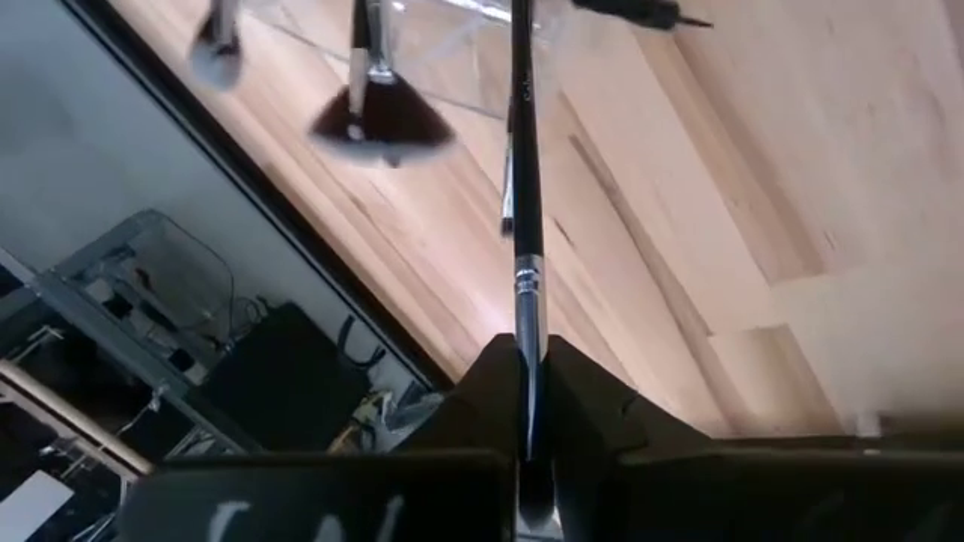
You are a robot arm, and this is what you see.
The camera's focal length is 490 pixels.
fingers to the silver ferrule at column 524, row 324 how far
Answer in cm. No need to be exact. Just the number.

2

